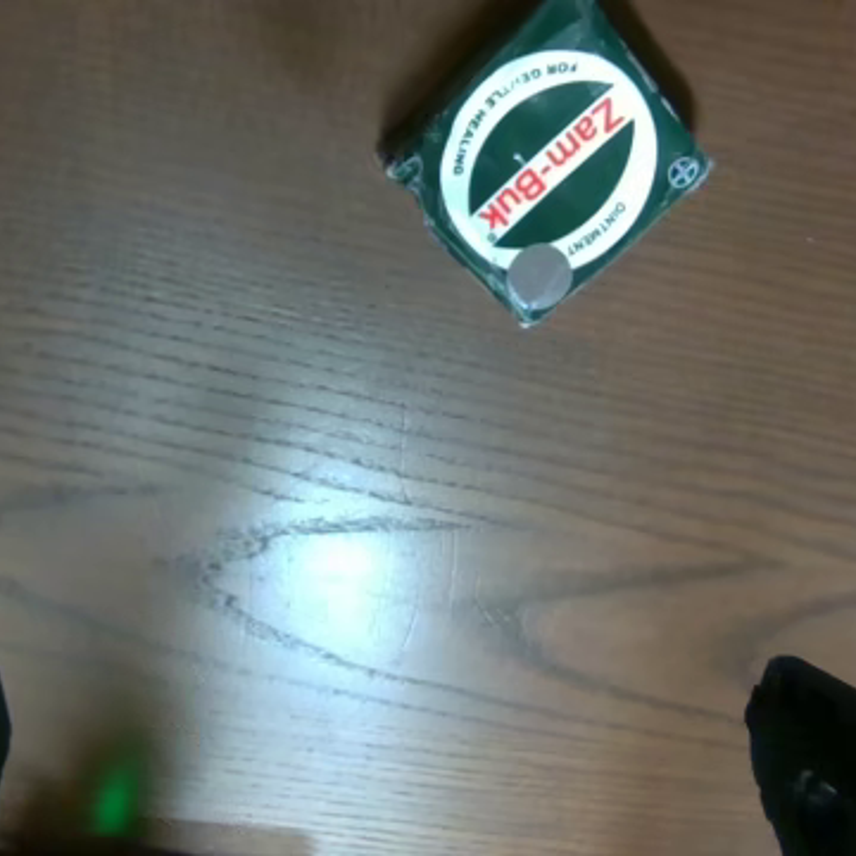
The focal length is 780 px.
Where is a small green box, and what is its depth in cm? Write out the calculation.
Location: (548, 165)
Endpoints: (445, 247), (646, 72)
Size in pixels = sqrt((646 - 445)^2 + (247 - 72)^2) = 267 px
True size: about 6.5 cm
Distance = focal length * true size / size in pixels = 780 * 6.5 / 267 = 19.0 cm
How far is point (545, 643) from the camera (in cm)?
29.5
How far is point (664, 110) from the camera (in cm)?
19.3
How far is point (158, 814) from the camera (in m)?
0.330
